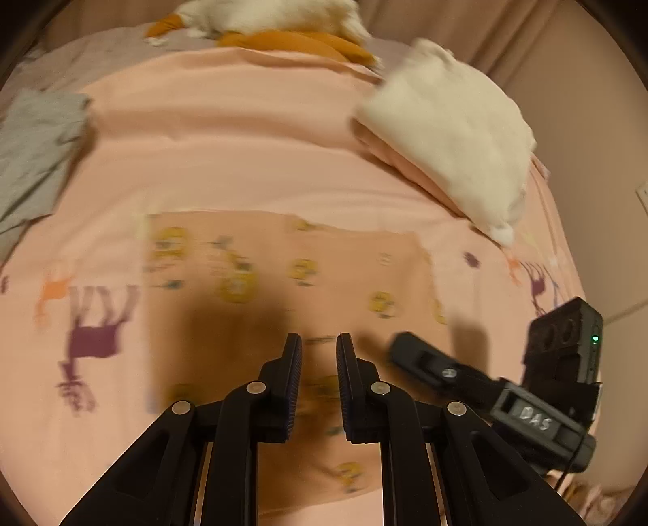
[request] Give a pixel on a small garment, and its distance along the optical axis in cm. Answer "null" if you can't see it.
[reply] (x=284, y=275), 20.1 centimetres
